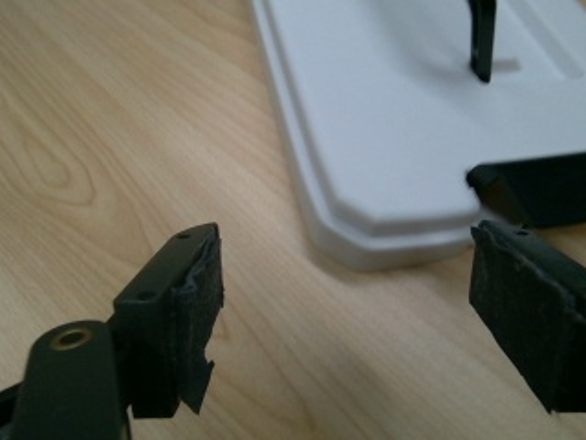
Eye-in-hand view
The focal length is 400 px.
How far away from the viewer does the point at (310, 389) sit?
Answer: I'd say 13.2cm.
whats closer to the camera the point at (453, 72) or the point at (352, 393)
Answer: It looks like the point at (352, 393) is nearer.
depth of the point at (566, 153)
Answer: I'd estimate 13.9cm.
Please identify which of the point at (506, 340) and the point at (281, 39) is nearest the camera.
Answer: The point at (506, 340) is closer.
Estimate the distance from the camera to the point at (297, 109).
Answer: It's 16.1cm away.
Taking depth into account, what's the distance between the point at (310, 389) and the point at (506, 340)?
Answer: Just about 7.1cm.
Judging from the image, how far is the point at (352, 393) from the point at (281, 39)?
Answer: That's roughly 14.7cm.
